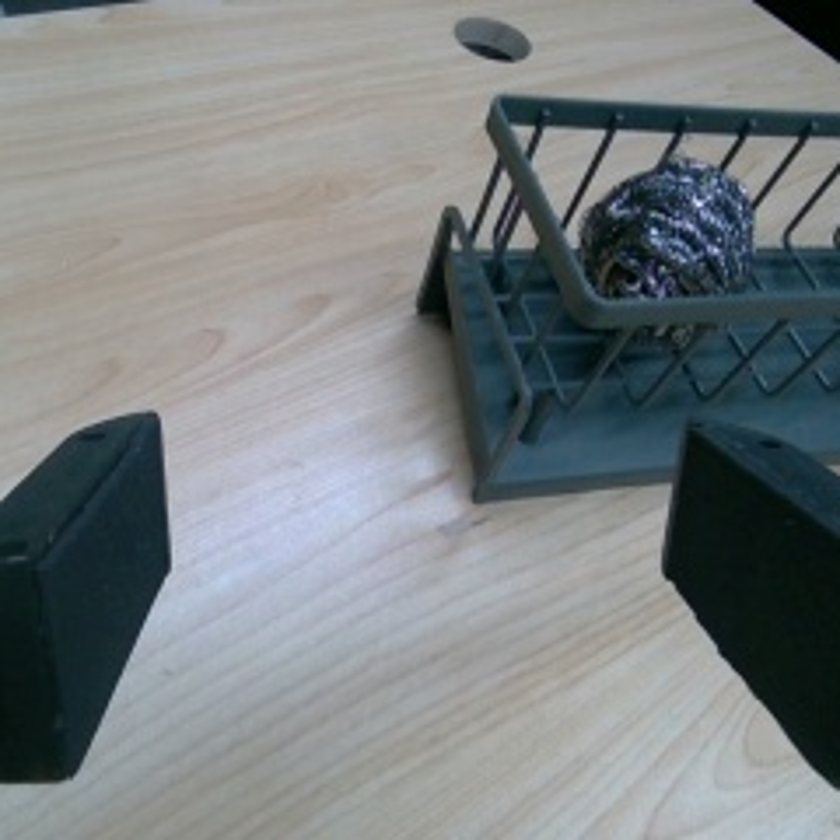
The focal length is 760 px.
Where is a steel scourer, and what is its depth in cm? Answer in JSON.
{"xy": [666, 222], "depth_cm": 23.3}
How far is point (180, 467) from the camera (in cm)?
26.4
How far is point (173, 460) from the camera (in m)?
0.265
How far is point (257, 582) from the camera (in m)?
0.245
